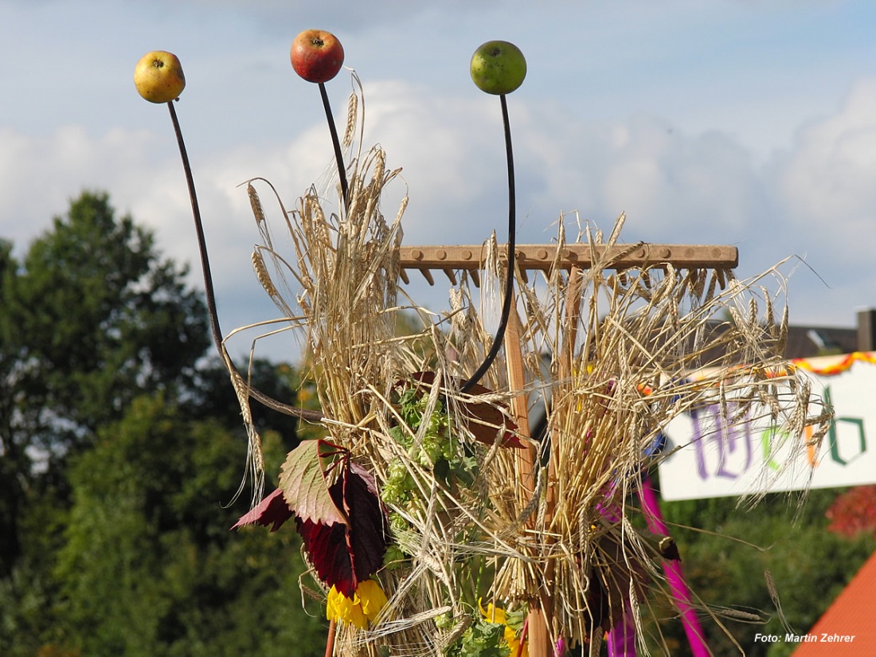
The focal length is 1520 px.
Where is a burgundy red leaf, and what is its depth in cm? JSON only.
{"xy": [350, 539], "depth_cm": 193.1}
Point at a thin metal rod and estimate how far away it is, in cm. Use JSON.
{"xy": [212, 292], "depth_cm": 193.4}
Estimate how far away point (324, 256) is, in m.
1.94
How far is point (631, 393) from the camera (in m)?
2.08
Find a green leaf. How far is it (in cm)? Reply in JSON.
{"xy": [313, 481], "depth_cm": 191.6}
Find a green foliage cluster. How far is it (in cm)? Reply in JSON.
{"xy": [427, 449], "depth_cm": 186.5}
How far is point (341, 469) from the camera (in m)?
1.96
